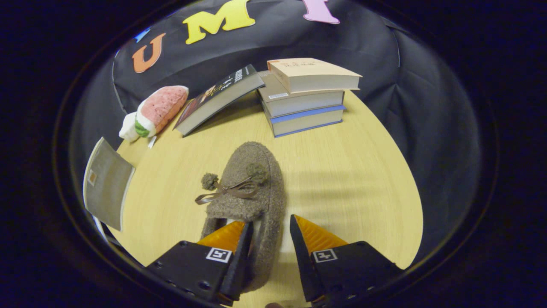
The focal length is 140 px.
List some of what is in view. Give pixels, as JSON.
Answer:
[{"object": "fuzzy brown slipper", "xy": [249, 201]}]

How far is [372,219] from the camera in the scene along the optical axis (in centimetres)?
14.2

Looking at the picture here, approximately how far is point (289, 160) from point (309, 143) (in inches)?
2.33

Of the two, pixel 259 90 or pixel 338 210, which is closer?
pixel 338 210

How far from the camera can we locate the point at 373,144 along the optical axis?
247 millimetres

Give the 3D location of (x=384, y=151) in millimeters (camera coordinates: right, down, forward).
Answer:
(231, -12, 231)

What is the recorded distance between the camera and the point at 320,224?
0.153 meters

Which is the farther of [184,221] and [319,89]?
[319,89]

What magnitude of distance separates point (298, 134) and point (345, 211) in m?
0.193

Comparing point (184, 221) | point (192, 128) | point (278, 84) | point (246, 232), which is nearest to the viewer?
point (246, 232)

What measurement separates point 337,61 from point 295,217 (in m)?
0.689

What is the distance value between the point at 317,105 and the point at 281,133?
10.2cm

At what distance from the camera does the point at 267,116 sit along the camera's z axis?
29.3 cm

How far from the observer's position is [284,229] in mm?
153

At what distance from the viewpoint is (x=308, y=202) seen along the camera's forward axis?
0.587 feet

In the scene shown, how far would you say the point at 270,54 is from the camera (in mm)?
427

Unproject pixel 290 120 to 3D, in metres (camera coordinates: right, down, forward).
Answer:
(0.026, -0.079, 0.259)

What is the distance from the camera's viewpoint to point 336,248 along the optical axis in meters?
0.061
